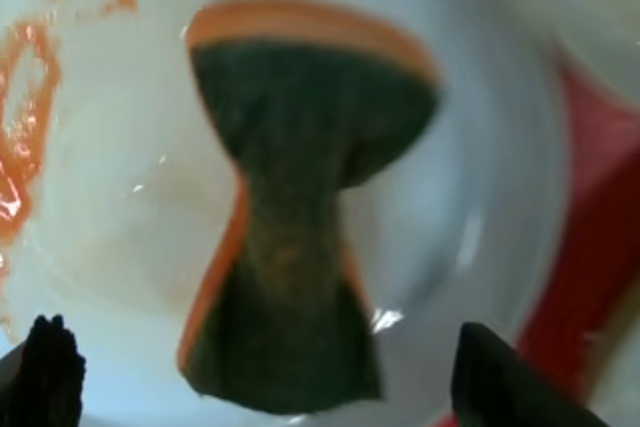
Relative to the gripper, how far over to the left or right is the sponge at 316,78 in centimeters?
1.0 centimetres right
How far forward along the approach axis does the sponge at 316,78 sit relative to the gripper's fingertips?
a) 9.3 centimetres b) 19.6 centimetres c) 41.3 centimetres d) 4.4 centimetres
d
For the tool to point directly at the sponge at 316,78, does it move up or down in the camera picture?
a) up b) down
a
